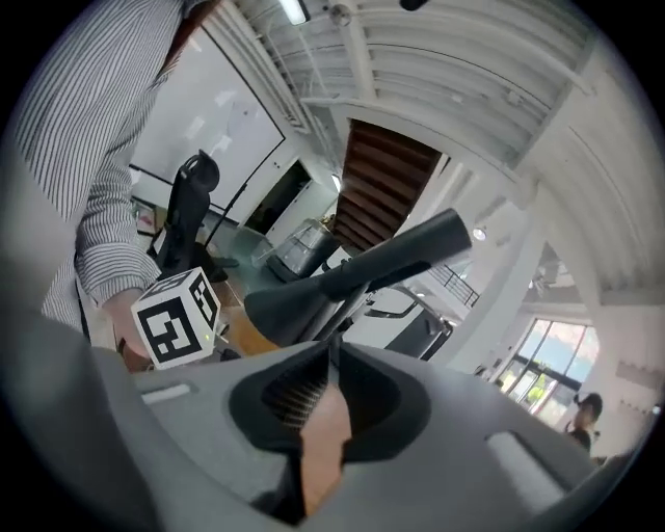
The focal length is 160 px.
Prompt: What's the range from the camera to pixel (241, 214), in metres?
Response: I'd estimate 3.032 m.

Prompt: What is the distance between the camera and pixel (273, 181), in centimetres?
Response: It's roughly 306.8 cm from the lens.

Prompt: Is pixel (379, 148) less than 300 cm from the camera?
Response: Yes.

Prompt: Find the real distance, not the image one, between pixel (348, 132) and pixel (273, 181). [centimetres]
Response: Roughly 193.8 cm in a straight line.

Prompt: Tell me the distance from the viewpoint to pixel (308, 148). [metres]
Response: About 3.037 m.

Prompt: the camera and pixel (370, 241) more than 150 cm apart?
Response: Yes.

